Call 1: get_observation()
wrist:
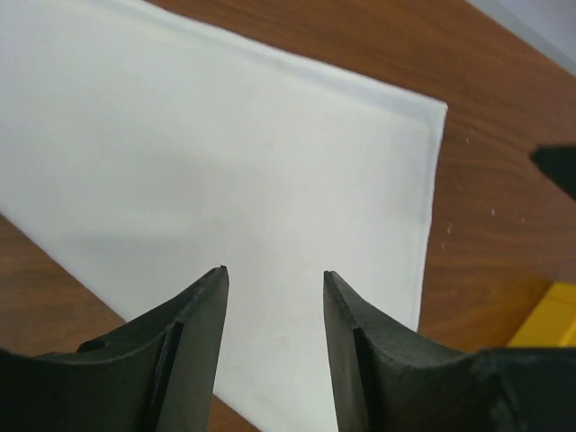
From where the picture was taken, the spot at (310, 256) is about 30.2 cm away.
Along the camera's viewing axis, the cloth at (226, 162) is 25.3 cm out.
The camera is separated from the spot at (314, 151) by 29.3 cm.
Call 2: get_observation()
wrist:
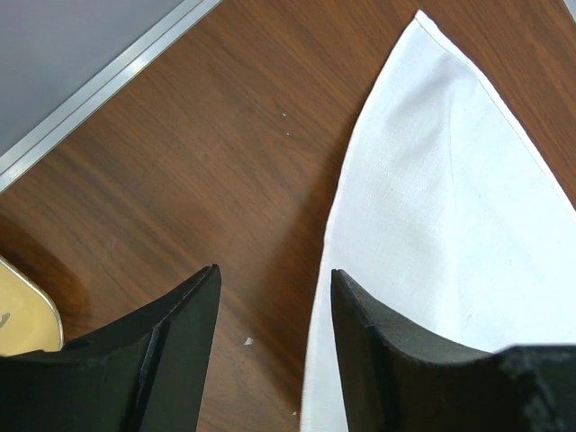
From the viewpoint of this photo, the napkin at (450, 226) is 35.8 cm away.
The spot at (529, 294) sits 39.3 cm from the camera.
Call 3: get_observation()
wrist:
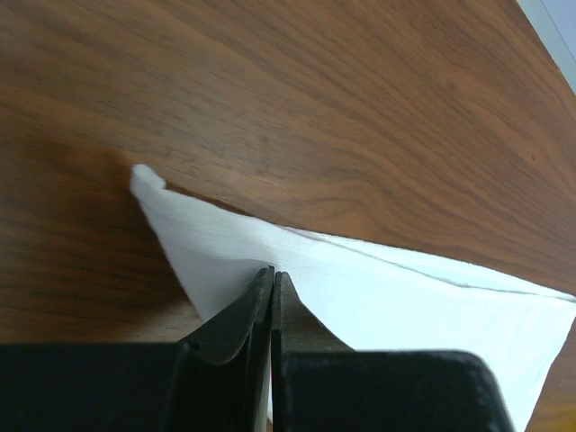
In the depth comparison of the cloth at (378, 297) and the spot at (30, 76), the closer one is the spot at (30, 76).
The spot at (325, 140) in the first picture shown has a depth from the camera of 29.7 cm.
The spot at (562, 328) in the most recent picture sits 38.7 cm from the camera.
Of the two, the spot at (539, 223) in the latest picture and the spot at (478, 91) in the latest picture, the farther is the spot at (539, 223) in the latest picture.
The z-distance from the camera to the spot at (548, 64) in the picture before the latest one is 37.8 cm.
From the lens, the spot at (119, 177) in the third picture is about 11.6 cm away.
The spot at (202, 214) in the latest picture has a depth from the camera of 13.1 cm.
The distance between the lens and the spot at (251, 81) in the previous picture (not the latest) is 29.8 cm.
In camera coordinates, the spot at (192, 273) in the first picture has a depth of 24.8 cm.
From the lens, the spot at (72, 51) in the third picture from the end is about 19.7 cm away.
